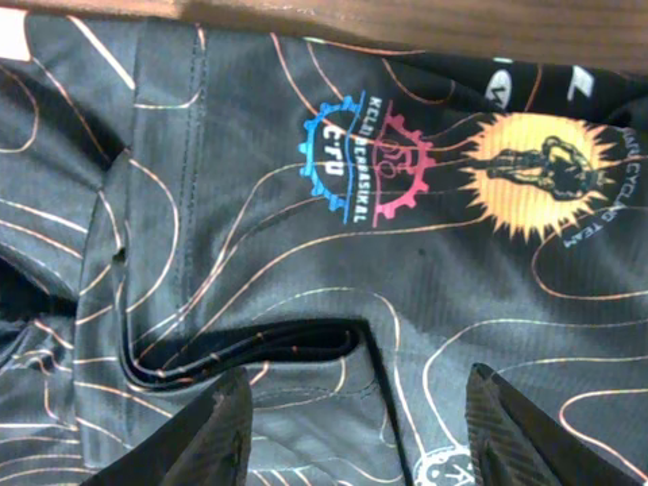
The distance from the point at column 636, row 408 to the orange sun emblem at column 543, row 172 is 7.9 cm.
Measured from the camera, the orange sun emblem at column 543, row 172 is 11.3 cm away.
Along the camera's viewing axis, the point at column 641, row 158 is 10.5 cm out.
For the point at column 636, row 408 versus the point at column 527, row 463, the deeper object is the point at column 636, row 408.
